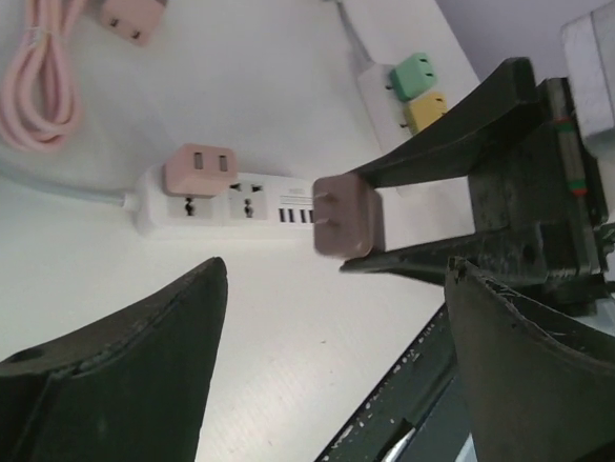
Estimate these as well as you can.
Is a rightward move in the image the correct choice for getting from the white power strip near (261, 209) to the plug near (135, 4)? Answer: No
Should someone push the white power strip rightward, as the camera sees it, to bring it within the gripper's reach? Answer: Yes
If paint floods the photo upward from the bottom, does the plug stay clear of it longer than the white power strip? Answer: Yes
